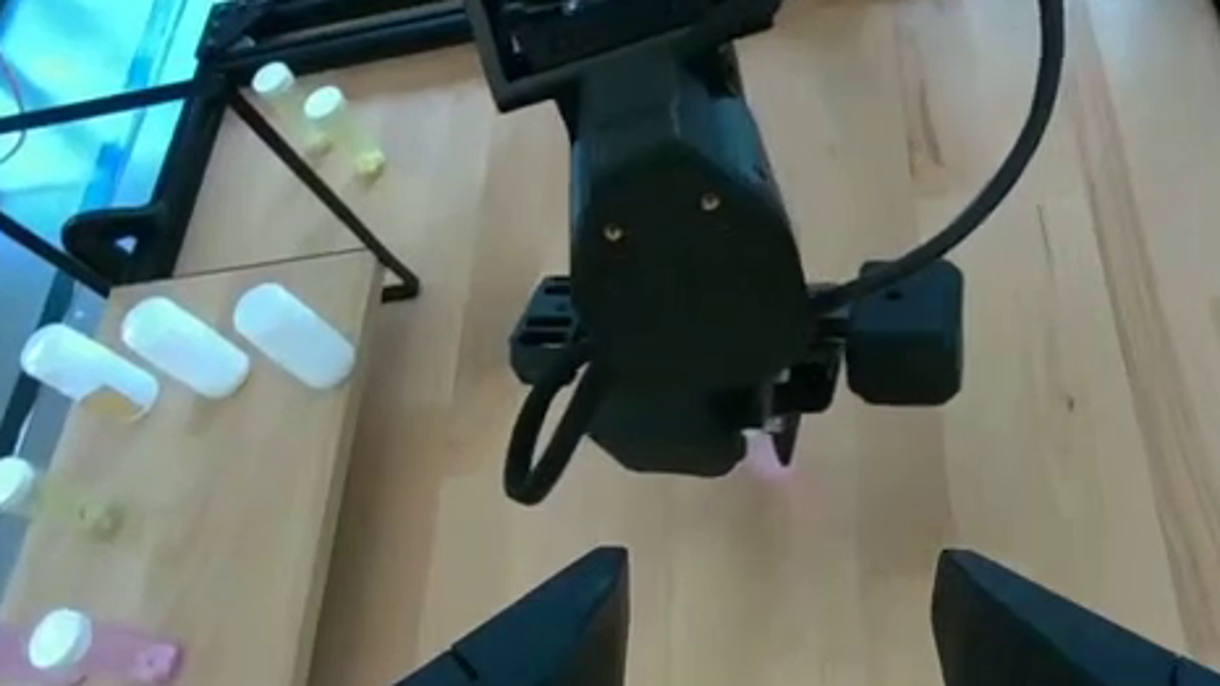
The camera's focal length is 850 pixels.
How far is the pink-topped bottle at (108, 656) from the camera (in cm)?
37.8
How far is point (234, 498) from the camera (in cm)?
46.2
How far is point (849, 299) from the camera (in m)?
0.30
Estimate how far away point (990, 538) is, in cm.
41.3
